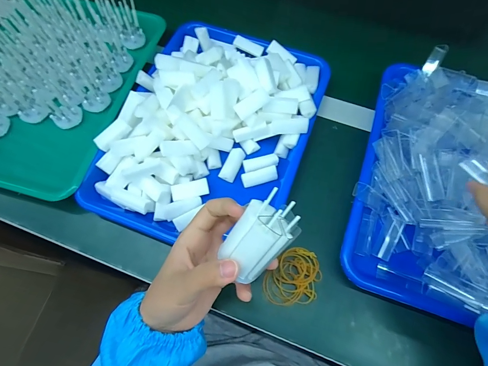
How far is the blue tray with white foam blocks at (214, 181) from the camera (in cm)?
37.9
